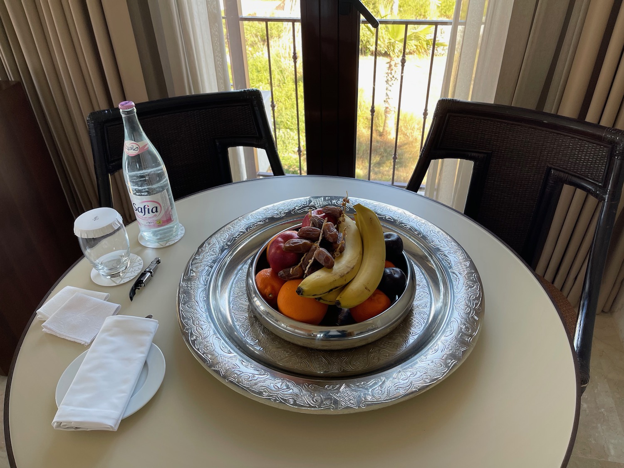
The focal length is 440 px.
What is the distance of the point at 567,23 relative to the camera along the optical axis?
1447mm

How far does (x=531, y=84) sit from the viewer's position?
1.56m

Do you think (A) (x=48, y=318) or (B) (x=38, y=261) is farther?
(B) (x=38, y=261)

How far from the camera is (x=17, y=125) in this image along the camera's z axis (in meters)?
1.64

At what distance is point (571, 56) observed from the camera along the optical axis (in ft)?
4.70

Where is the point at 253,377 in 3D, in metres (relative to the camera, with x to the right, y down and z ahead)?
(-0.09, 0.21, 0.64)

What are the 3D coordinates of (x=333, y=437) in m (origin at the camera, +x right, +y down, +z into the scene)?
(0.03, 0.28, 0.61)

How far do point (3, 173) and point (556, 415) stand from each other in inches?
69.7

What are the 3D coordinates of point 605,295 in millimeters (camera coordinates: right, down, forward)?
(1188, 251, 1788)

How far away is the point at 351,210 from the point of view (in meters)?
1.04

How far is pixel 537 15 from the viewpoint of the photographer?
1.41m

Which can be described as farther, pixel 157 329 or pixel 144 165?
pixel 144 165

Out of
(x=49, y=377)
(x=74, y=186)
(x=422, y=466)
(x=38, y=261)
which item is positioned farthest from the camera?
(x=74, y=186)

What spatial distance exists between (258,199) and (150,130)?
460 millimetres

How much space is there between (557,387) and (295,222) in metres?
0.60

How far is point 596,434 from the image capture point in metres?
1.42

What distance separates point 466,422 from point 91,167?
6.39ft

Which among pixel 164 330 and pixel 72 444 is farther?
pixel 164 330

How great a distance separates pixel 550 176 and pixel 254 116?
870 millimetres

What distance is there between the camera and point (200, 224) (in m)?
1.05

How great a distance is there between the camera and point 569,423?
0.62 m

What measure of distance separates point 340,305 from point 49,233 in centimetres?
160

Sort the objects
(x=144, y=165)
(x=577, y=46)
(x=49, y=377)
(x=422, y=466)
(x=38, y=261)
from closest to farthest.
(x=422, y=466) < (x=49, y=377) < (x=144, y=165) < (x=577, y=46) < (x=38, y=261)
